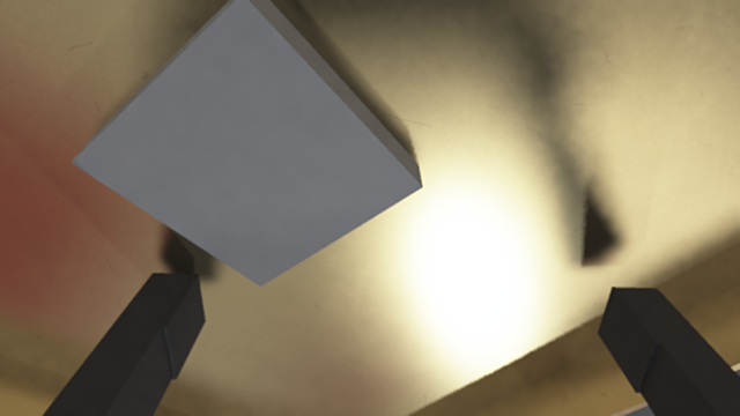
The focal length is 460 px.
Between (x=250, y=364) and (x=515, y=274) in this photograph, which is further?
(x=250, y=364)

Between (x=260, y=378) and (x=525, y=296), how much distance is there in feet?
0.292

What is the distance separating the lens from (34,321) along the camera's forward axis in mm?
130

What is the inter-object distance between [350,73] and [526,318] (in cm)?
9.1

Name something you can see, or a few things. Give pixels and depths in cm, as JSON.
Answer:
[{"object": "tile", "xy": [251, 146], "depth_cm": 8.5}, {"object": "tray", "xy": [438, 282], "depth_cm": 12.4}]

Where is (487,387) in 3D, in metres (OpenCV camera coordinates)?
(0.041, 0.063, 0.162)

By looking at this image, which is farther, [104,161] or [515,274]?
[515,274]

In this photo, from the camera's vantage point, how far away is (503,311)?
13.3 cm

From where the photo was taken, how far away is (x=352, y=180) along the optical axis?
91 mm

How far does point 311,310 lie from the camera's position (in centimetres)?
13.0

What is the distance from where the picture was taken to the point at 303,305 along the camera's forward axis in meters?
0.129

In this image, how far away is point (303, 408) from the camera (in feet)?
0.551

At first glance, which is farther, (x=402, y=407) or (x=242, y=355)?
(x=402, y=407)

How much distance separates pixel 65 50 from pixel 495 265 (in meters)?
0.103

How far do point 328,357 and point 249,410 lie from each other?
0.046 meters

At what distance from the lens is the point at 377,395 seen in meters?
0.164

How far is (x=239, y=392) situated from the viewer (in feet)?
0.522

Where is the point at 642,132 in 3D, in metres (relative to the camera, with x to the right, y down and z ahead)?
(0.056, -0.016, 0.095)
